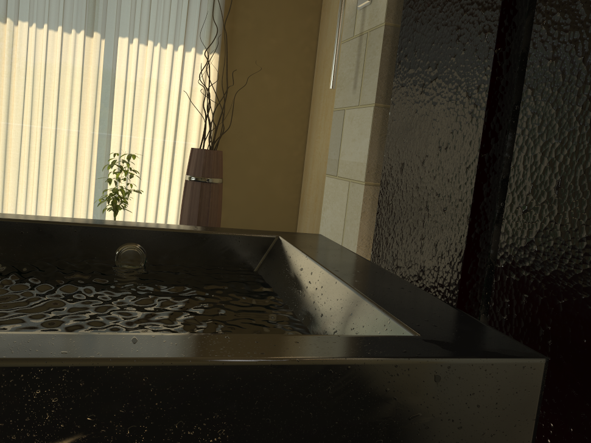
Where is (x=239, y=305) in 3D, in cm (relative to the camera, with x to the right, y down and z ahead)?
(-14, 20, 132)

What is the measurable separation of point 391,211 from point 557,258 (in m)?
0.80

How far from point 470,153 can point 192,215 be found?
1.87 m

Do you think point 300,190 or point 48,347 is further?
point 300,190

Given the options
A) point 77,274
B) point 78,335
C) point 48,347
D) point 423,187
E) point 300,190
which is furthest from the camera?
point 300,190

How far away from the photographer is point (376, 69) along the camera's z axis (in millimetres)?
2111

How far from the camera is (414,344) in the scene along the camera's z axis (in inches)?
32.3

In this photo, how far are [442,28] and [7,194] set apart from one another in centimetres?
291

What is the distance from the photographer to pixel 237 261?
1674 millimetres

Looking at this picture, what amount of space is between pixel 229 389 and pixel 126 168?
3171 millimetres

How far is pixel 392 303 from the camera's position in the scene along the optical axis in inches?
40.9

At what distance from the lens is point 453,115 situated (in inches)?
63.3

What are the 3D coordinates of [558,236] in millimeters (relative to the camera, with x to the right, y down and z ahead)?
(575, 32, 1189)

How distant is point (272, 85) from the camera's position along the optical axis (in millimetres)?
3842

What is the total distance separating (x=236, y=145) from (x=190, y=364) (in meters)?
3.26

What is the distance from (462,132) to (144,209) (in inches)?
103

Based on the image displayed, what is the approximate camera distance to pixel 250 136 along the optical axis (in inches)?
152

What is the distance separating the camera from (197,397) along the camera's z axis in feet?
2.23

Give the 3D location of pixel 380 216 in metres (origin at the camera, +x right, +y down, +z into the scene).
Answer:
(0.32, -0.02, 2.03)

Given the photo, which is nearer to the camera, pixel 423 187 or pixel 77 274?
pixel 77 274

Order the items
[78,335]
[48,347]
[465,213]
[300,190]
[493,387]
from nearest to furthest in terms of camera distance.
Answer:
[48,347] < [78,335] < [493,387] < [465,213] < [300,190]

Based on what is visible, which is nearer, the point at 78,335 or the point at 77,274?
the point at 78,335

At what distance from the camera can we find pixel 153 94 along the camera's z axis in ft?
11.8
